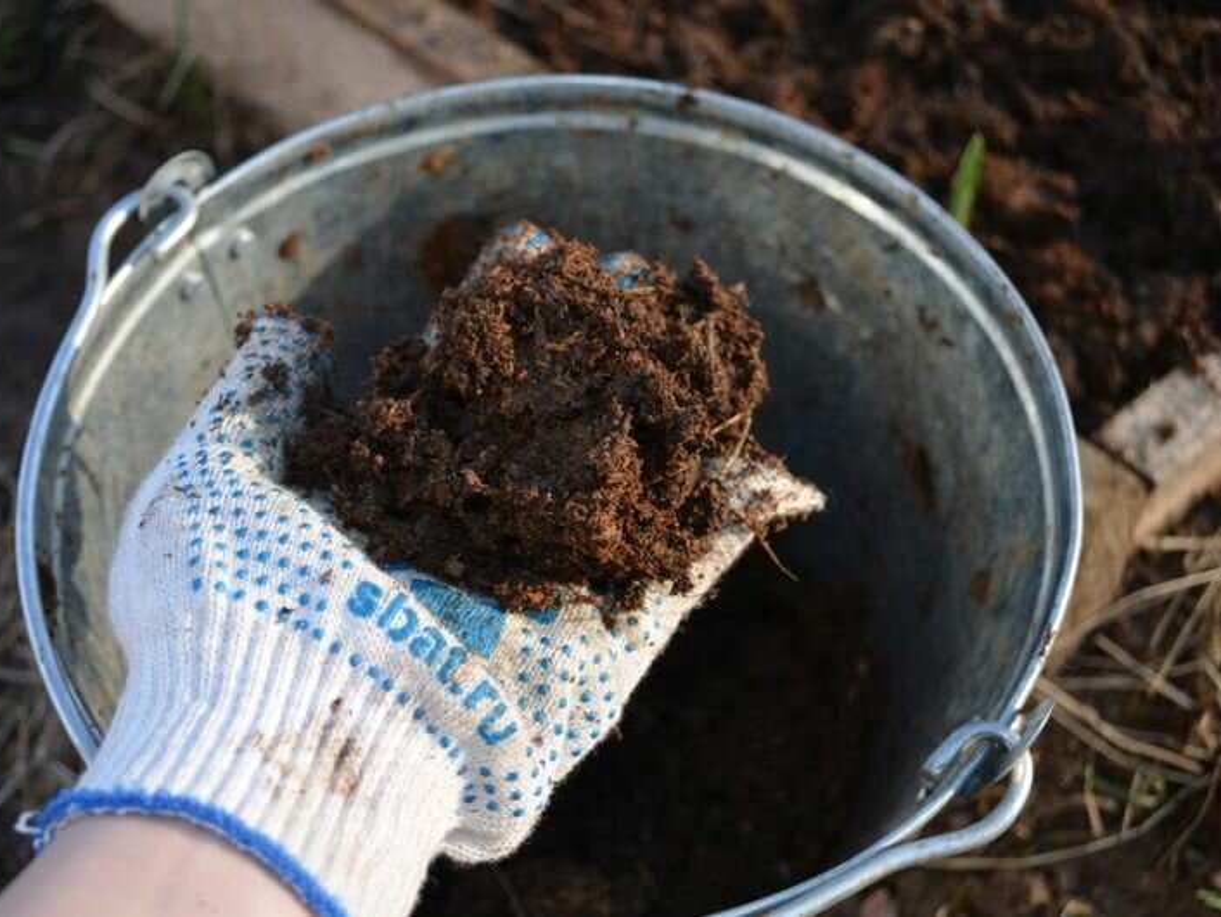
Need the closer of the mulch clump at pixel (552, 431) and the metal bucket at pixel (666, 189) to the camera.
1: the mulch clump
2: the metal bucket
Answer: 1: the mulch clump
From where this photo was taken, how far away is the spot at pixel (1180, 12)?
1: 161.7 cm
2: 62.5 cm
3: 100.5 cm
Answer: 2: 62.5 cm
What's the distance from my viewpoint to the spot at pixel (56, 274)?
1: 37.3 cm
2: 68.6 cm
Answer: 2: 68.6 cm
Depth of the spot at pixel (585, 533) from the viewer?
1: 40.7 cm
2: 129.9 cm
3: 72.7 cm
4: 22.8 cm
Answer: 1: 40.7 cm
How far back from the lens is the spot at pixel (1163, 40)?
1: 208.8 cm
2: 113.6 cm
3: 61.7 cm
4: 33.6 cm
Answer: 3: 61.7 cm
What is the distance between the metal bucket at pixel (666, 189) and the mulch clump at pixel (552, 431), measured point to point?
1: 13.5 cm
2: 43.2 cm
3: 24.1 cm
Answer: 1: 13.5 cm
